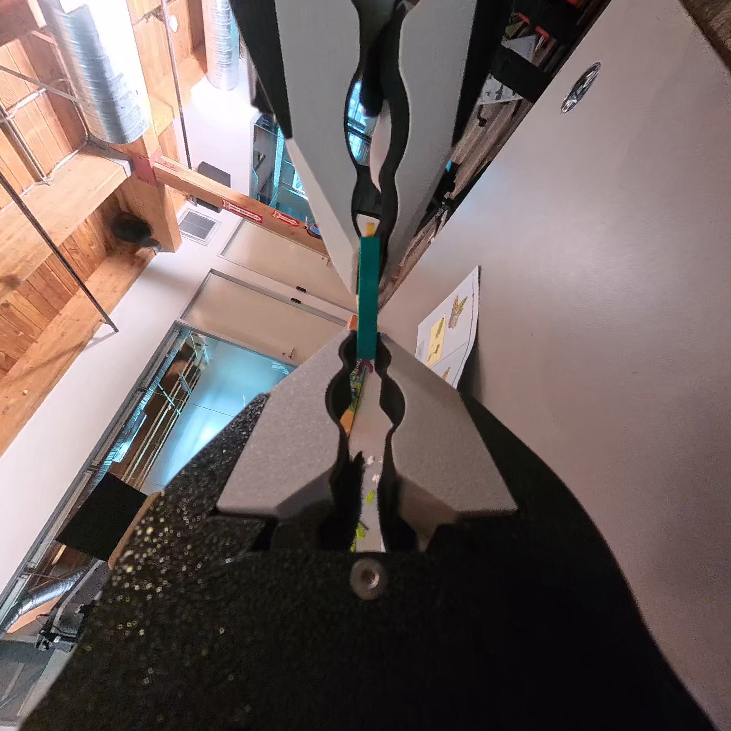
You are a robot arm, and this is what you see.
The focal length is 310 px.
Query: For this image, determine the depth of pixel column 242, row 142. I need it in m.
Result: 4.19 meters
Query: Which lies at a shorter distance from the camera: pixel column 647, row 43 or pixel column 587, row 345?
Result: pixel column 587, row 345
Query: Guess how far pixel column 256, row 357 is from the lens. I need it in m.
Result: 4.31 meters
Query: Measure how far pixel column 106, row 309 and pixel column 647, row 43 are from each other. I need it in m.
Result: 4.81 meters
